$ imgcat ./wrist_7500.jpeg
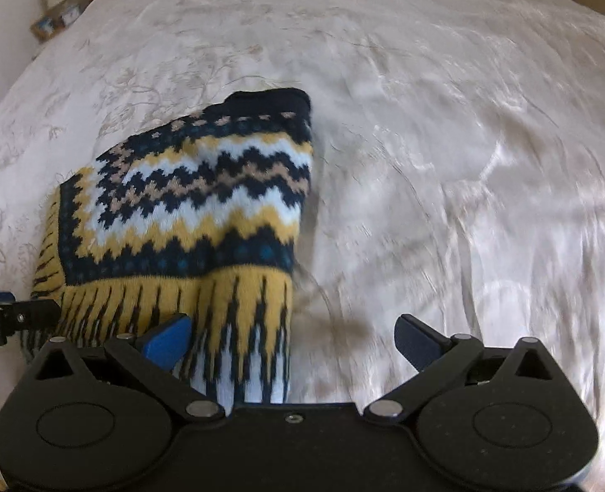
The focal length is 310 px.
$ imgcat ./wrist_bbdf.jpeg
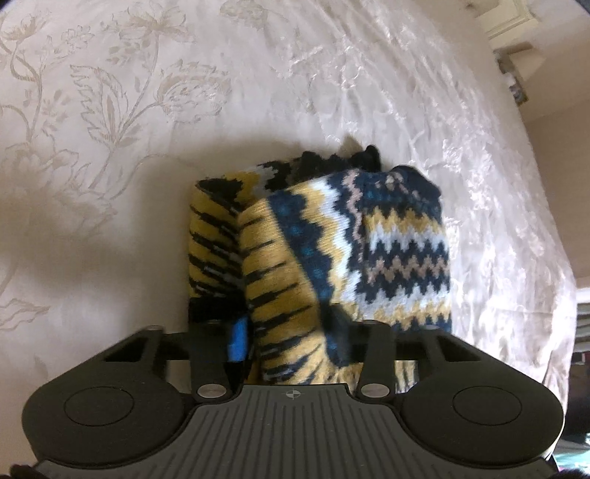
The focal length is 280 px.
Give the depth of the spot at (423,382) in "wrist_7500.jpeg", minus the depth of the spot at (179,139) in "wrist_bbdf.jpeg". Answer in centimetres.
-8.4 cm
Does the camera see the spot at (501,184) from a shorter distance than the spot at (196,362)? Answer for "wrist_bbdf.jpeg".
nope
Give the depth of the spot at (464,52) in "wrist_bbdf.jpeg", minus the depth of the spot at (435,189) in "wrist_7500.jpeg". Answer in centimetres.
40.5 cm
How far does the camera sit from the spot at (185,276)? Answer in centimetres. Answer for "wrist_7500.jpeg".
15.2 cm
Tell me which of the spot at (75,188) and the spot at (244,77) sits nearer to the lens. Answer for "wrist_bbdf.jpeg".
the spot at (75,188)
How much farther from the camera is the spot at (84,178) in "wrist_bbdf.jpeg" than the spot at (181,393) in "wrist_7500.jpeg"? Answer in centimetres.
5.5 cm
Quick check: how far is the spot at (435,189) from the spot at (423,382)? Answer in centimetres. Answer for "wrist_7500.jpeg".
14.8 cm
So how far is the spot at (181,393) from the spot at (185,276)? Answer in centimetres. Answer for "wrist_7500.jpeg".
10.0 cm
